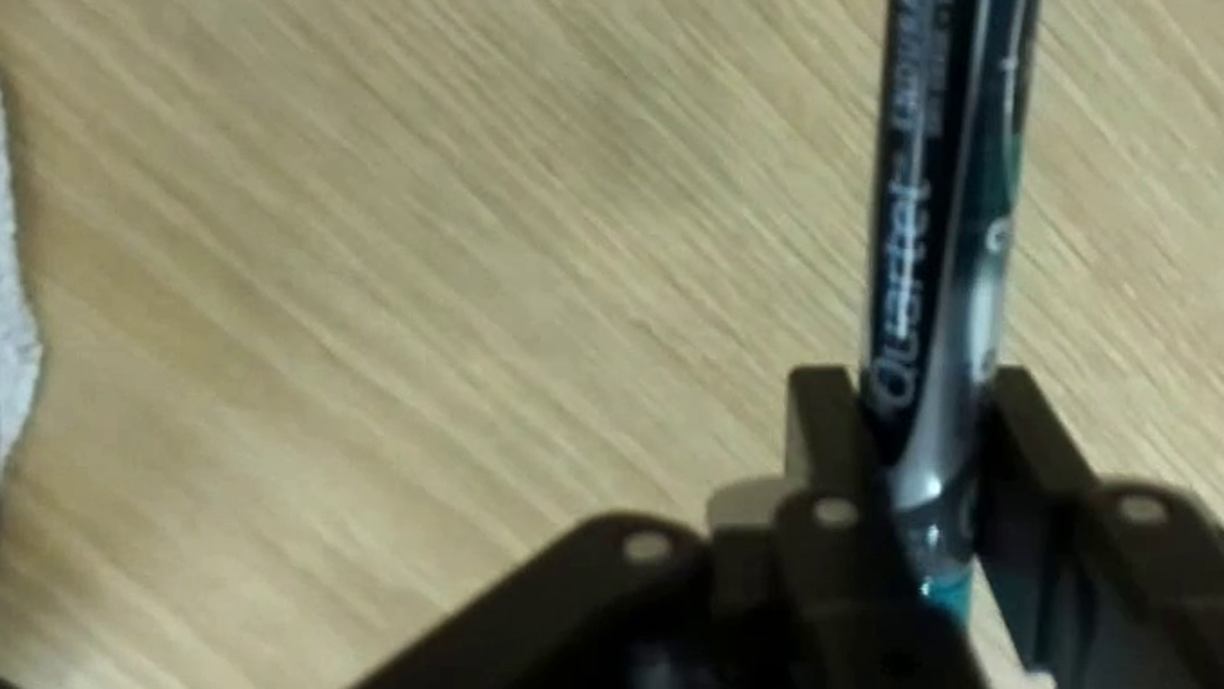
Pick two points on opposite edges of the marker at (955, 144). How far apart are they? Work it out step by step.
Real size ≈ 1.5 cm
Opposite edges: (878, 135), (1019, 152)
Size in the image = √((1019 - 878)² + (152 - 135)²) = 142 px
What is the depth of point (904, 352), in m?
0.15
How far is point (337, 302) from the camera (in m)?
0.22
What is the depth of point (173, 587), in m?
0.24
